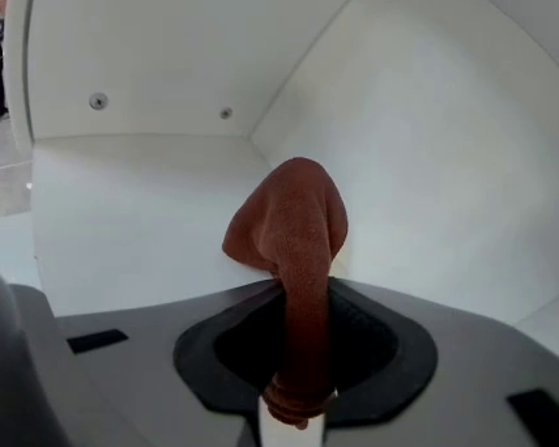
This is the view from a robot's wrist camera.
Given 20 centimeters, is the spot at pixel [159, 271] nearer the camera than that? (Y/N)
Y
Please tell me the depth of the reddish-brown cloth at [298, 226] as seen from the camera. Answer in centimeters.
10.8 centimeters
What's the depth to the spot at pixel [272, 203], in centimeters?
11.5 centimeters
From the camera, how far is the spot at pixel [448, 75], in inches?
4.0 inches
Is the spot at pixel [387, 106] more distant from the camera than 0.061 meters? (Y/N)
Y
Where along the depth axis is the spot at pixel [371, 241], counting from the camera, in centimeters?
20.0 centimeters
